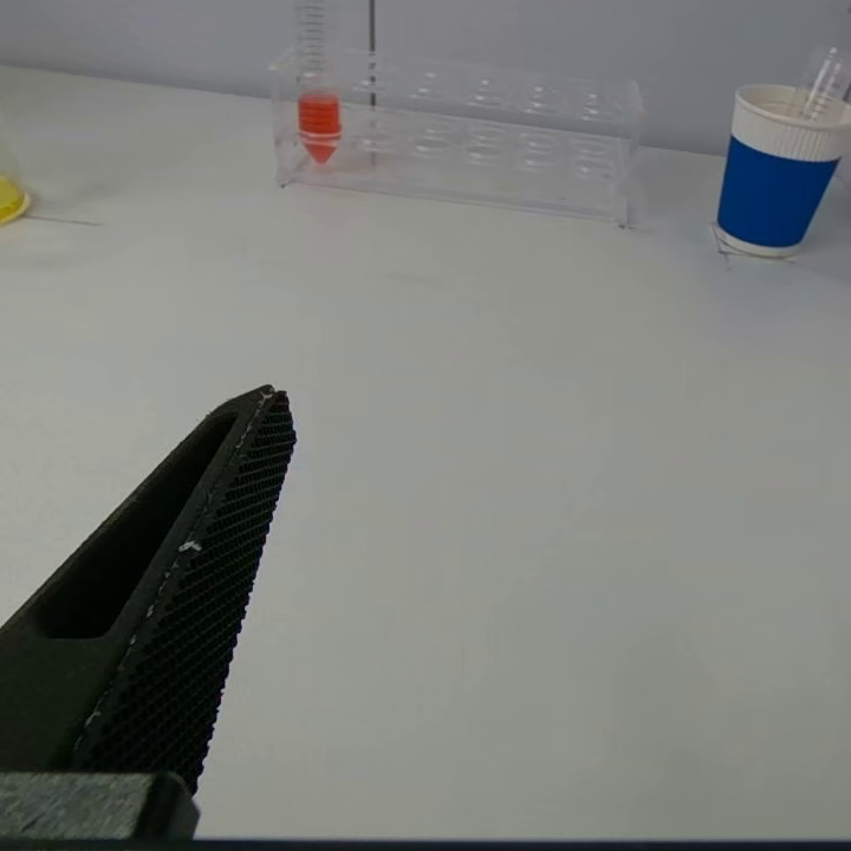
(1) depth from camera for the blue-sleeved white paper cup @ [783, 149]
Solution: 454 mm
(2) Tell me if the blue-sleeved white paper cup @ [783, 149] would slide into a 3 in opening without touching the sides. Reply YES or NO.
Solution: YES
